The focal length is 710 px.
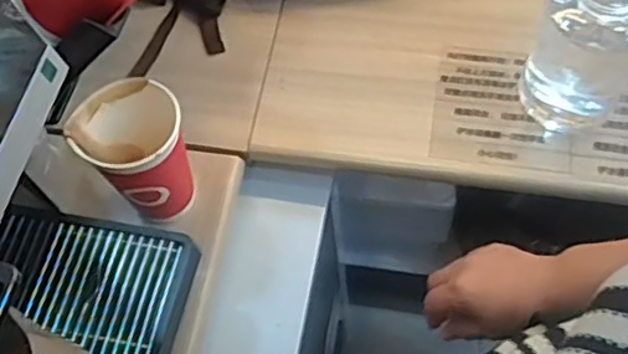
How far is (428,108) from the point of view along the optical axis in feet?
2.359

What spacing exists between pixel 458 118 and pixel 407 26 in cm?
12.9

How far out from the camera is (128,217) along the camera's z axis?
69.8cm

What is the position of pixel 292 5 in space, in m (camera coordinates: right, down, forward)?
(-0.024, -0.190, 0.789)

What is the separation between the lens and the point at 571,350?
326mm

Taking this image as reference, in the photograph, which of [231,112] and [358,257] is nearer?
[231,112]

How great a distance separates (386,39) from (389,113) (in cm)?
9.6

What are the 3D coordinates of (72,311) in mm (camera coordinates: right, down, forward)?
(-192, 107, 574)

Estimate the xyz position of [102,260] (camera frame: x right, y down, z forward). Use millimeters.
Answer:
(-176, 69, 600)

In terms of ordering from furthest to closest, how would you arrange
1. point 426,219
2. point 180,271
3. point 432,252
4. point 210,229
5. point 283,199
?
point 432,252, point 426,219, point 283,199, point 210,229, point 180,271

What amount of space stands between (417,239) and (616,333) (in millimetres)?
950

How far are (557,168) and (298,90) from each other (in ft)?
0.900

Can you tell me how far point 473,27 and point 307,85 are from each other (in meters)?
0.191

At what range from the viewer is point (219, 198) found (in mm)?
696

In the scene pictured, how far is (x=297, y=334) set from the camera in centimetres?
68.4

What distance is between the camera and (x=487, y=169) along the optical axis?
2.256ft

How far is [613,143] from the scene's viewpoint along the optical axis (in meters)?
0.687

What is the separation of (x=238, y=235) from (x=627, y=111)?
412 mm

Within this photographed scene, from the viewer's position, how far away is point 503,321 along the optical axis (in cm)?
57.7

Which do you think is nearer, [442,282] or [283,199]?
[442,282]

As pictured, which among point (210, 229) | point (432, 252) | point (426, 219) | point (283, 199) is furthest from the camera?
point (432, 252)

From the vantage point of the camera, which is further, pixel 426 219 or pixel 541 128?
pixel 426 219

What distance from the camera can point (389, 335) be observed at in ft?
4.710
